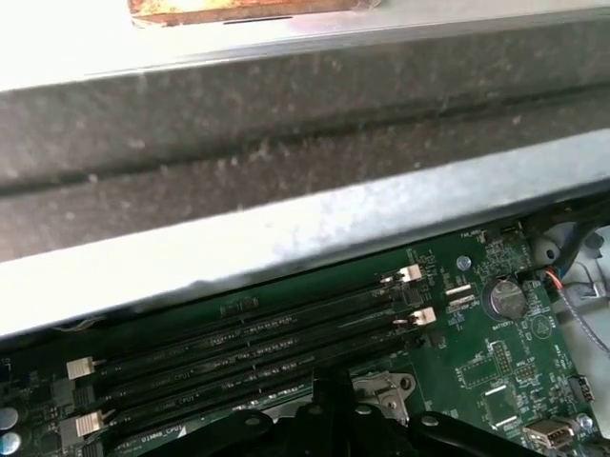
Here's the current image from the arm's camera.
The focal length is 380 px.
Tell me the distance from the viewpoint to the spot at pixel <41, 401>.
15.1 centimeters
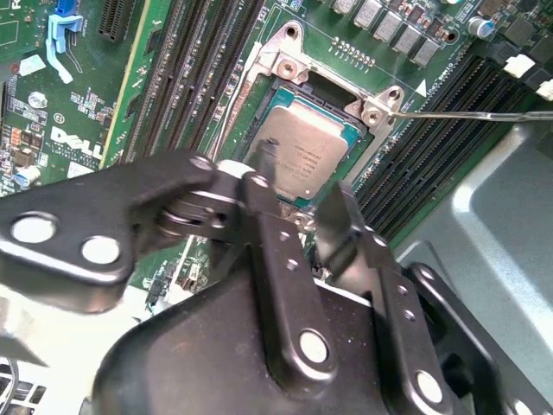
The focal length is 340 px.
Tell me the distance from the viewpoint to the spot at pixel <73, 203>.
6.8 centimeters
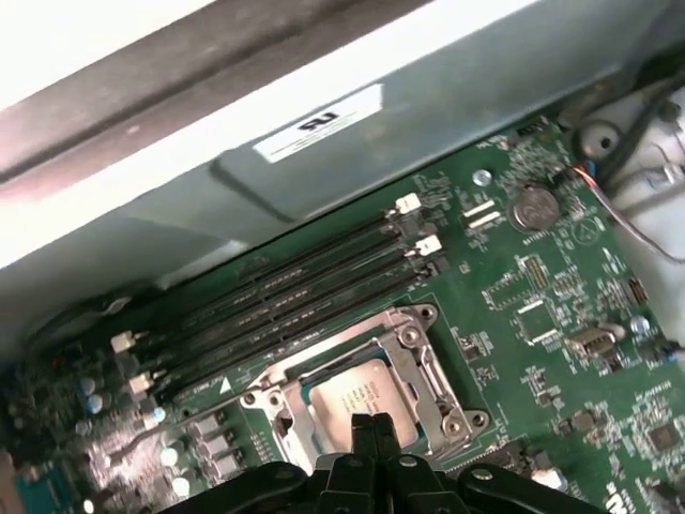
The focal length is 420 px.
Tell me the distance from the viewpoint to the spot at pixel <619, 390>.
19.7 centimeters
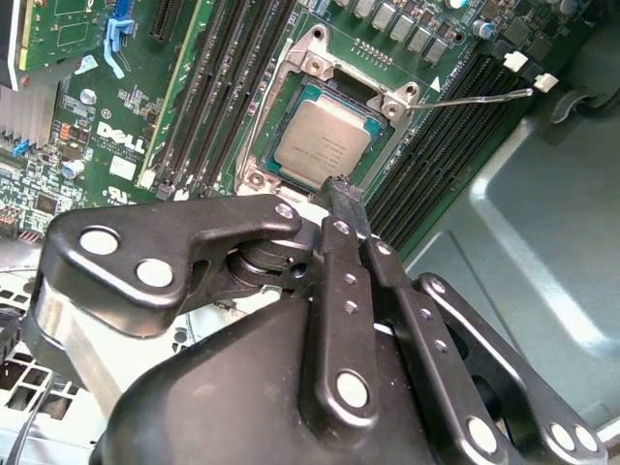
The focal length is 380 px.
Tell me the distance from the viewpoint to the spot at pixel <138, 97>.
20.1 centimeters
